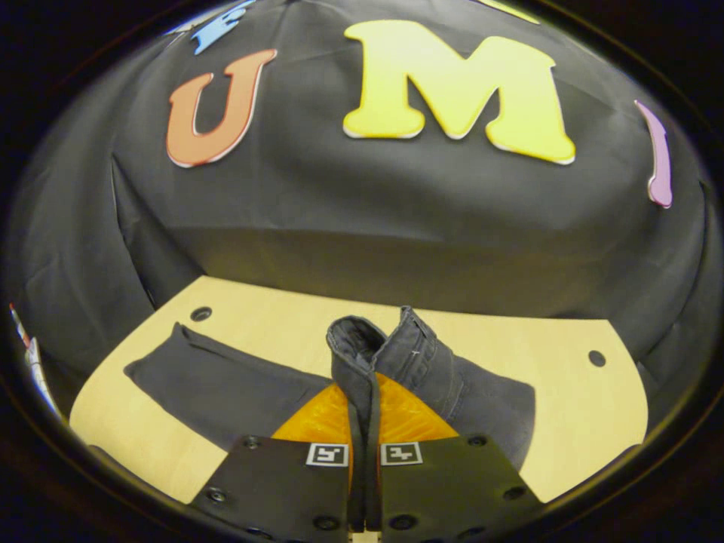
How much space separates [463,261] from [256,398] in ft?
1.205

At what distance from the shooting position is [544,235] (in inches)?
11.43

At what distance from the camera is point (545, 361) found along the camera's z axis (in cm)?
27.6

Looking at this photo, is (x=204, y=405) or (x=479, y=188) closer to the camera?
(x=204, y=405)

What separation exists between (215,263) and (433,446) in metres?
0.582

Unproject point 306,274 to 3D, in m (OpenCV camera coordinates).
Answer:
(-0.104, 0.007, 0.443)

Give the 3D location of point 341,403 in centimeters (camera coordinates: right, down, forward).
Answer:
(-1.0, 7.2, 10.0)

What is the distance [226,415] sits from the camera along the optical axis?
0.203m

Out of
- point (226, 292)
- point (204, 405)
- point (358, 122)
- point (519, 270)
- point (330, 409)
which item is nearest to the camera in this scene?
point (330, 409)

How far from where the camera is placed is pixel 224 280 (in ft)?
1.748

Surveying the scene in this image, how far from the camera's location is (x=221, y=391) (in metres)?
0.237

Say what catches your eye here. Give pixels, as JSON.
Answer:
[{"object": "wooden table", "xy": [556, 422]}]

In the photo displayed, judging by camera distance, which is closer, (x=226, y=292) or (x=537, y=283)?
(x=537, y=283)

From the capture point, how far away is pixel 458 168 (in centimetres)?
27.5

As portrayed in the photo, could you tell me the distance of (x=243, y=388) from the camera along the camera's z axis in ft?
0.819

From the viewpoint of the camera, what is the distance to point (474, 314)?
408 millimetres

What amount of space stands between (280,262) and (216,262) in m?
0.191

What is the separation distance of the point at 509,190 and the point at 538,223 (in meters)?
0.076
